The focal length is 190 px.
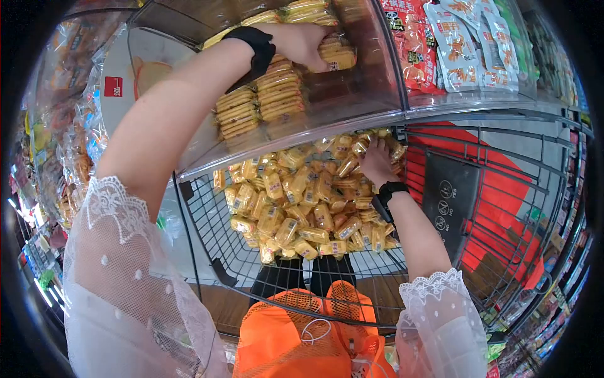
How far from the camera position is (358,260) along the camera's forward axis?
3.242 ft

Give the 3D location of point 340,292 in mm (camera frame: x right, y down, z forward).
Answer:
(92, 266, 442)

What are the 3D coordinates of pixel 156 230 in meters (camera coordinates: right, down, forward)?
(-0.744, 0.209, 0.748)

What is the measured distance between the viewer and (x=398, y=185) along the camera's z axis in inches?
13.15

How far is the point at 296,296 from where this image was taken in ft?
1.435

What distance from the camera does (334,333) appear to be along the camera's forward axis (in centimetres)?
29.1

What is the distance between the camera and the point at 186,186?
36.6cm

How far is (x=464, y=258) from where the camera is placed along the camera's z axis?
11.51 inches

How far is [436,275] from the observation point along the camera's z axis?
0.192 meters

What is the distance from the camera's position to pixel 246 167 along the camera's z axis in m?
0.479

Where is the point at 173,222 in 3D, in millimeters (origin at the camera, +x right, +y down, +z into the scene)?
(-670, 175, 816)

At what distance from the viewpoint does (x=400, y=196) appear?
0.324 meters
